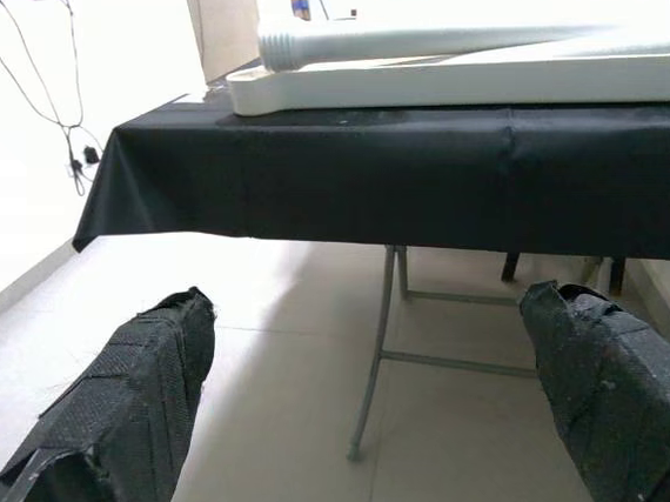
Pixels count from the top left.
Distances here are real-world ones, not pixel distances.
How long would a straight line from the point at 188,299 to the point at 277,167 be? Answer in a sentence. In the real scene, the point at 188,299 and the point at 277,167 are separated by 30.8 cm, point to point.
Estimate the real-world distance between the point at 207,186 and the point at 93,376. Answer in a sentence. Taking depth into account, the point at 207,186 and the point at 93,376 are 37.4 cm apart.
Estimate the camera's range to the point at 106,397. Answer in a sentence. The point at 106,397 appears at a camera distance of 6.5 cm.
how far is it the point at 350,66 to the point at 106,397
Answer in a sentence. In the real scene, the point at 350,66 and the point at 106,397 are separated by 37.9 cm, point to point.
